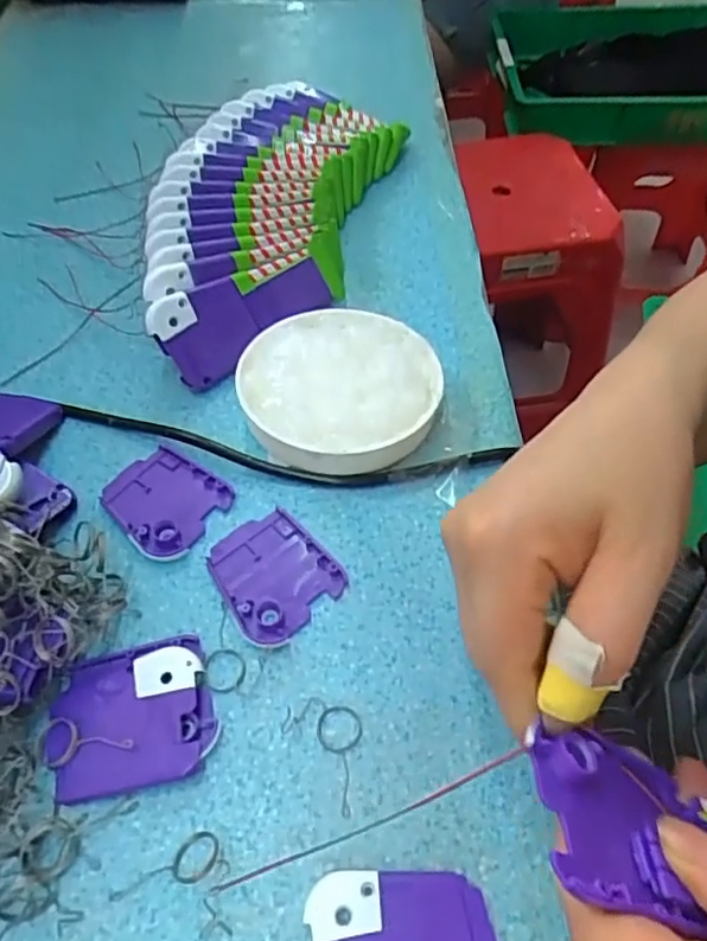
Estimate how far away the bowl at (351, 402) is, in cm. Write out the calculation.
Endpoints: (235, 392), (444, 392)
Actual size ~ 11.4 cm
Size in the image = 444 - 235 = 209 px
Focal length ~ 680 px
Distance from the camera = focal length * actual size / size in the image = 680 * 11.4 / 209 = 37.1 cm
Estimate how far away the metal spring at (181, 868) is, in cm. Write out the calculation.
Endpoints: (111, 900), (220, 845)
Actual size ~ 4.5 cm
Size in the image = sqrt((220 - 111)**2 + (900 - 845)**2) = 122 px
Distance from the camera = focal length * actual size / size in the image = 680 * 4.5 / 122 = 25.1 cm
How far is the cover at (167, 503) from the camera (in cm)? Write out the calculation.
Endpoints: (141, 553), (217, 476)
Actual size ~ 5.5 cm
Size in the image = sqrt((217 - 141)**2 + (553 - 476)**2) = 108 px
Distance from the camera = focal length * actual size / size in the image = 680 * 5.5 / 108 = 34.6 cm
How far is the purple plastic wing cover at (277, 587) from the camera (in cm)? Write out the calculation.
Endpoints: (232, 531), (309, 621)
Actual size ~ 5.6 cm
Size in the image = sqrt((309 - 232)**2 + (621 - 531)**2) = 118 px
Distance from the camera = focal length * actual size / size in the image = 680 * 5.6 / 118 = 32.3 cm
